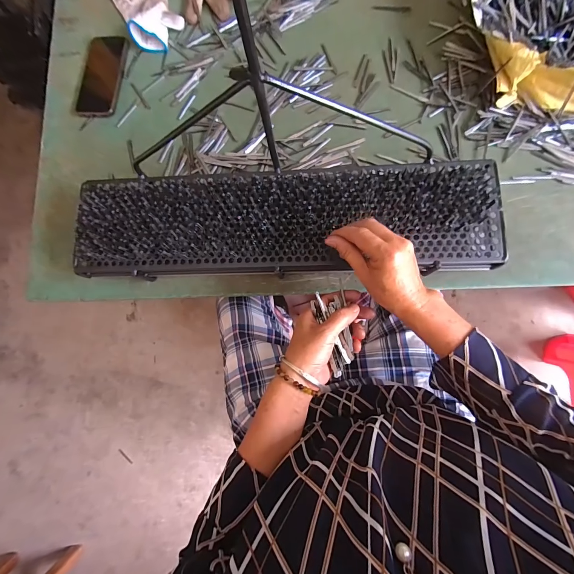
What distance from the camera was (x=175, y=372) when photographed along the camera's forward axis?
3.681 feet

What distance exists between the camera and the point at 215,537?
29.3 cm

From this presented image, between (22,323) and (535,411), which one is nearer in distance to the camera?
(535,411)

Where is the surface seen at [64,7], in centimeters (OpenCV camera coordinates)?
(-45.8, -57.5, 60.2)

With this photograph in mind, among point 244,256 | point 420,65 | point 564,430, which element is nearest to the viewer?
point 564,430

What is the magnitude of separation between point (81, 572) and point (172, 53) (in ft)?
5.381

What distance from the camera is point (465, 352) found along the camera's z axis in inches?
12.01

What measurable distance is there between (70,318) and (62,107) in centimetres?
88.2

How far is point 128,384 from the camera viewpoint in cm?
108.3

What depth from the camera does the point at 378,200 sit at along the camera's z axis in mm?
392

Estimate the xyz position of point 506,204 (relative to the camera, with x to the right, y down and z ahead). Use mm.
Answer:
(345, -130, 460)

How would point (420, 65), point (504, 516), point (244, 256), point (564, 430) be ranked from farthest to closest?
point (420, 65)
point (244, 256)
point (564, 430)
point (504, 516)

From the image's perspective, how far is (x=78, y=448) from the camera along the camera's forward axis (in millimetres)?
1084

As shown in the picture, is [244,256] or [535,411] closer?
[535,411]

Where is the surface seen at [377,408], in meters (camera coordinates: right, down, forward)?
(0.119, 0.159, 0.383)

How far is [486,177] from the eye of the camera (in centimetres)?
38.4

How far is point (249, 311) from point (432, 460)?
0.383m

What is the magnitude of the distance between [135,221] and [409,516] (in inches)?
17.90

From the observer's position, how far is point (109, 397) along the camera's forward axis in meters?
1.118

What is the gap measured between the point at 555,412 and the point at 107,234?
1.871 feet

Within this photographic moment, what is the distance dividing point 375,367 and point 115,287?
0.455m

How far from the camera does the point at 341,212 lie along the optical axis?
1.297 feet
